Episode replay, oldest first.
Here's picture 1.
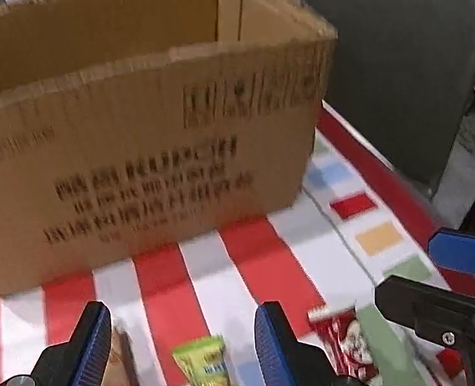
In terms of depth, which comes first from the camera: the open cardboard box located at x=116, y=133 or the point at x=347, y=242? The open cardboard box located at x=116, y=133
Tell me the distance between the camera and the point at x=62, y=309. Around 232 millimeters
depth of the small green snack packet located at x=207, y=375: Around 200 millimeters
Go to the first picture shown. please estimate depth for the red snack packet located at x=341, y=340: Around 218 millimeters
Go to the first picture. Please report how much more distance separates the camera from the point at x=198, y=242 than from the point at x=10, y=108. Around 137 millimeters
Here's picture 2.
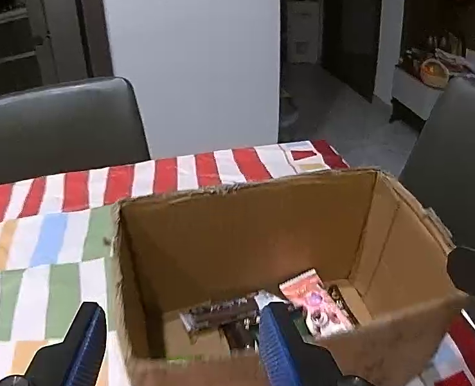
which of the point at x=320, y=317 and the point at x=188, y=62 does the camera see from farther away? The point at x=188, y=62
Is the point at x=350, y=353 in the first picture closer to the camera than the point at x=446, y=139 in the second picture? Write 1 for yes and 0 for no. 1
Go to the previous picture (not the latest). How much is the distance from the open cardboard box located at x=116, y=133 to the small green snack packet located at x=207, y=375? Around 137 millimeters
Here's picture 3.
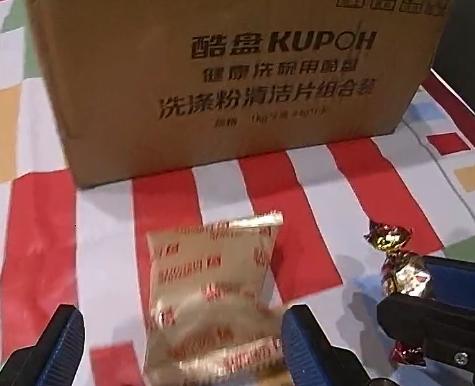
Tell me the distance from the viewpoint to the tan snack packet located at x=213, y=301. Around 148 millimeters
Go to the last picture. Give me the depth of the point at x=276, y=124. Around 232 millimeters
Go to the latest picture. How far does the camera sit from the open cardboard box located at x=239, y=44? Around 175 millimeters
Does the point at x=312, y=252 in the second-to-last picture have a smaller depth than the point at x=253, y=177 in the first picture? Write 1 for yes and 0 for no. 0
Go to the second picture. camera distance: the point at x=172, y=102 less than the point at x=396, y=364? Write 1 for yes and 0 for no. 0
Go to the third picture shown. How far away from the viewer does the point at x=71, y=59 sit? Around 150 millimeters
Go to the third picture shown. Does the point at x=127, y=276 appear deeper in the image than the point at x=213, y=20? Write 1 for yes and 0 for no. 1
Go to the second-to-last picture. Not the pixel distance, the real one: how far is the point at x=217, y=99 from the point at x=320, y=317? Around 1186 millimeters
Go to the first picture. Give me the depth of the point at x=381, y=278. Around 271 millimeters
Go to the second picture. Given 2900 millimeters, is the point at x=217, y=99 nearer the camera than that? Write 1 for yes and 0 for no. 1
